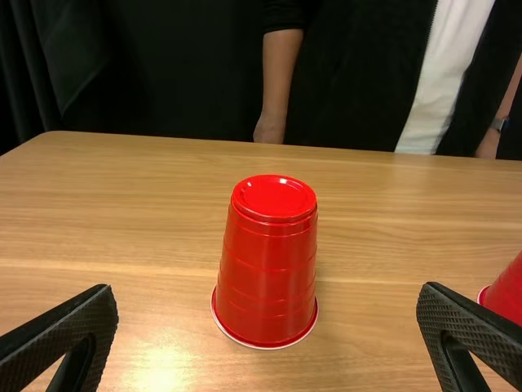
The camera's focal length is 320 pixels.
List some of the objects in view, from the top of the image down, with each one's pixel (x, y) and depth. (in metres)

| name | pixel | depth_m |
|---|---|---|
| black curtain | [179, 68] | 0.602 |
| wristwatch | [500, 125] | 0.655 |
| red plastic cup | [263, 295] | 0.230 |

